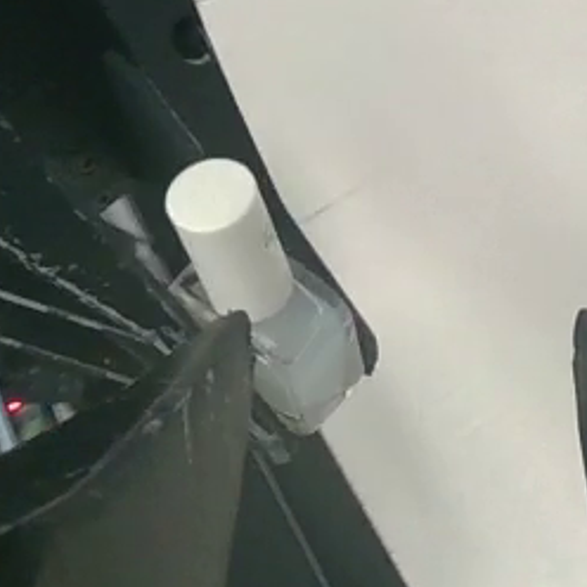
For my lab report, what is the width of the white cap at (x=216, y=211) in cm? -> around 1.5cm
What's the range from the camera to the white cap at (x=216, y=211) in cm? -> around 15.1cm
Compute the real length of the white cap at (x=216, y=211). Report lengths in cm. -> around 3.1cm
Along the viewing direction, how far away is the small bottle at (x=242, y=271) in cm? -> around 15.8cm
